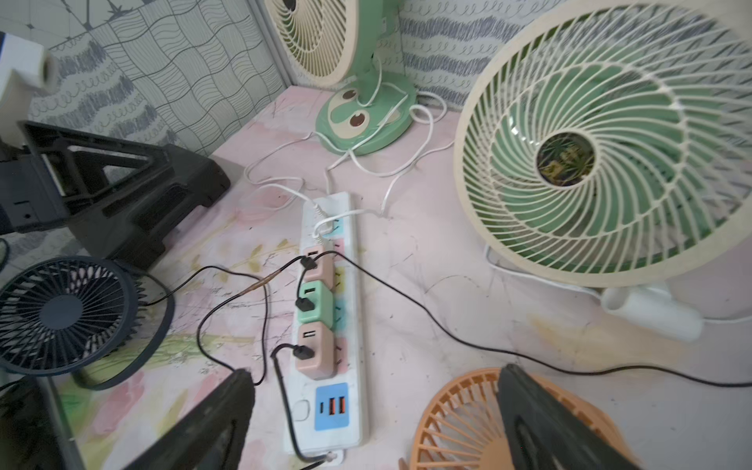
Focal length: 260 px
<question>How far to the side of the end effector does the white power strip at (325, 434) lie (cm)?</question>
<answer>Left by 4 centimetres</answer>
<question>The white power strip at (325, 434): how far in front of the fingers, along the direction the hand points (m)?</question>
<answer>0.08 metres</answer>
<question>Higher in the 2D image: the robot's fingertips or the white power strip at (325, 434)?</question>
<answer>The robot's fingertips</answer>
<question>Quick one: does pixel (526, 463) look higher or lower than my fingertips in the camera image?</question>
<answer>Lower</answer>
